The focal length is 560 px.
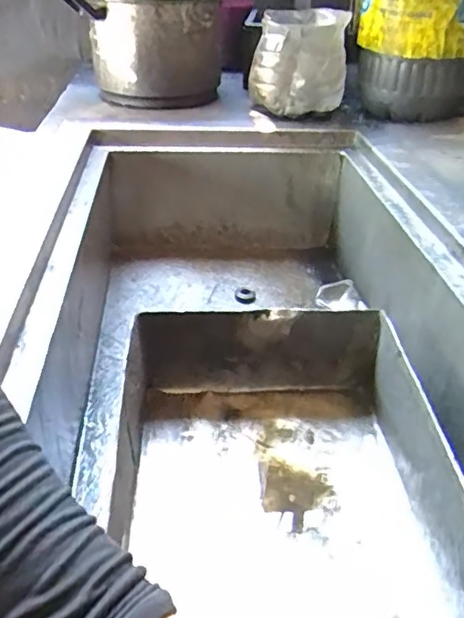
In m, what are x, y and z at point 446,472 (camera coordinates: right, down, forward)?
(0.173, 0.130, 0.464)

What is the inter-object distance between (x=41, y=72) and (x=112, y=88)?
1.968 ft

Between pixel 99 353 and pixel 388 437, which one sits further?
pixel 99 353

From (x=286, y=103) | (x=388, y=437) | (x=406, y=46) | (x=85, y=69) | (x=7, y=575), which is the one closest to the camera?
(x=7, y=575)

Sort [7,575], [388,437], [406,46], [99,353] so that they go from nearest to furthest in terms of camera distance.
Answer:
[7,575] → [388,437] → [99,353] → [406,46]

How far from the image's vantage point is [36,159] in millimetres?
1327

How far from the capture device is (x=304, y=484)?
1.904ft

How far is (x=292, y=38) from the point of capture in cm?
87.1

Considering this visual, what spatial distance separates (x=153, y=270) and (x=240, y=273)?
0.141 meters

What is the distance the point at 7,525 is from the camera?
0.898 feet

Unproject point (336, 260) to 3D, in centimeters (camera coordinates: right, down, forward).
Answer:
(17.9, -8.5, 94.9)

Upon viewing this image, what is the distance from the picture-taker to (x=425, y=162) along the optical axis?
2.616ft

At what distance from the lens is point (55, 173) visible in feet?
4.296

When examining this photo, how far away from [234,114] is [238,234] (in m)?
0.212

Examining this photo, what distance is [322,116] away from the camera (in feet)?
3.105

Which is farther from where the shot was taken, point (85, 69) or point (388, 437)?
point (85, 69)

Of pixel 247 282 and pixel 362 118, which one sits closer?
pixel 247 282

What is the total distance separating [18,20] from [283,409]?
1293mm

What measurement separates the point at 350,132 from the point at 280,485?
1.924ft

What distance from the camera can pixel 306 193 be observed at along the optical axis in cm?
96.2

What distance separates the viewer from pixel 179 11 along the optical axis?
0.882 metres

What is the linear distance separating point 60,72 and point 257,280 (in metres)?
0.953

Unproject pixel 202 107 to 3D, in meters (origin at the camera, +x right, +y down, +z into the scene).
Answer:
(-0.055, -0.368, 0.989)
